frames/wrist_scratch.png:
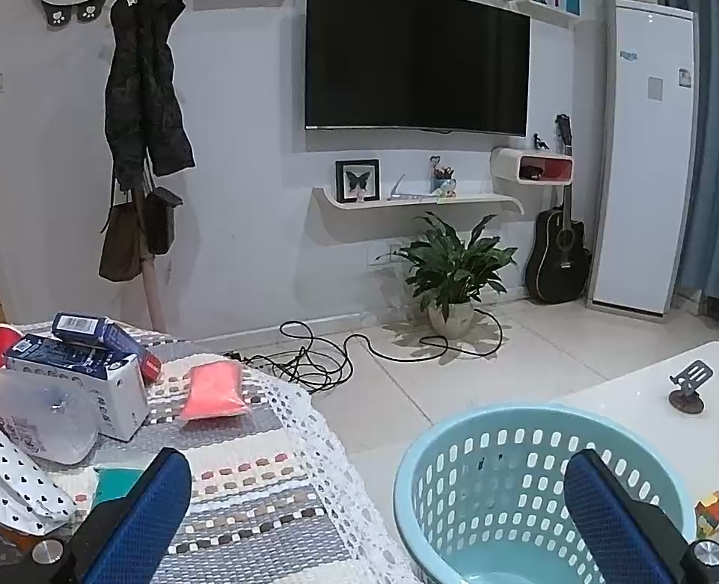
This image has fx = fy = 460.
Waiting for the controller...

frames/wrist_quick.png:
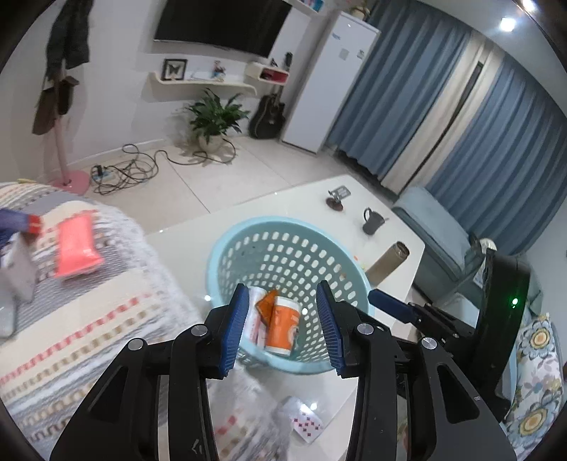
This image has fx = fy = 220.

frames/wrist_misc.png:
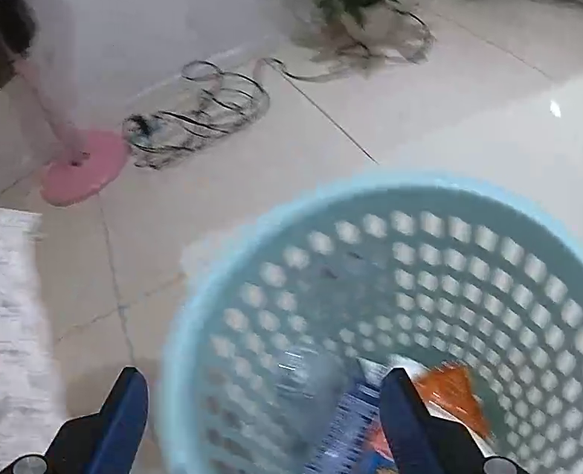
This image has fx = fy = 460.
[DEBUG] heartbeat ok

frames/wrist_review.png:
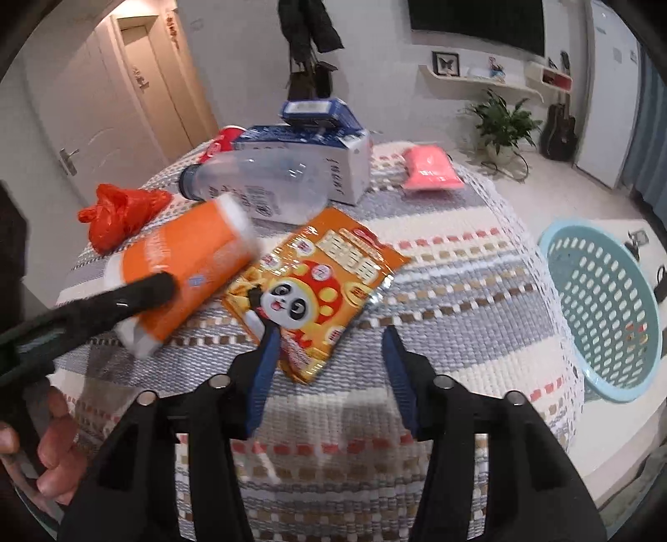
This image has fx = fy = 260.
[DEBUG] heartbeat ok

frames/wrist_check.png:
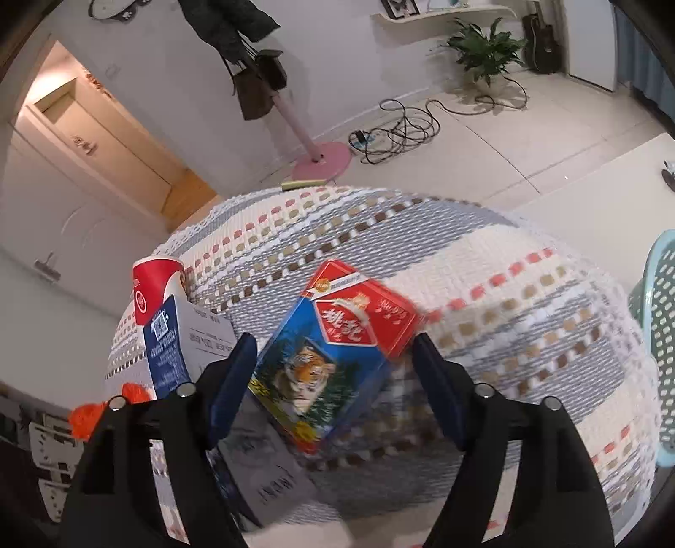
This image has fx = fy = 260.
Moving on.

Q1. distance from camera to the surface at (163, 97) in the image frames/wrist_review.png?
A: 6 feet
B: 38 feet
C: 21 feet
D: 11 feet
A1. A

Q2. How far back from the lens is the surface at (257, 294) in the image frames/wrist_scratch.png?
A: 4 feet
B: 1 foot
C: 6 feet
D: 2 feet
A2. C

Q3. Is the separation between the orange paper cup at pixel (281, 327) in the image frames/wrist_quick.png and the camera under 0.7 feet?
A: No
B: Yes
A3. A

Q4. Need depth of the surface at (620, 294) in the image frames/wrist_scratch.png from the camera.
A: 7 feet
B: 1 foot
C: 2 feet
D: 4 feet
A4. A

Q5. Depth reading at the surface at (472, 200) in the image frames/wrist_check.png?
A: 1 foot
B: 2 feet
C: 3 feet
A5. C

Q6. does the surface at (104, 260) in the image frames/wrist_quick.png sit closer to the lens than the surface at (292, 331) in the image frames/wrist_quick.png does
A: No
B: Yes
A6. B

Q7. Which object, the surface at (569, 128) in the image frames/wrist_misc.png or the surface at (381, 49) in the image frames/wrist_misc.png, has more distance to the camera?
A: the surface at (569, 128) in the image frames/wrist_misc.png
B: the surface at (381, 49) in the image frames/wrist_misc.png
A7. B

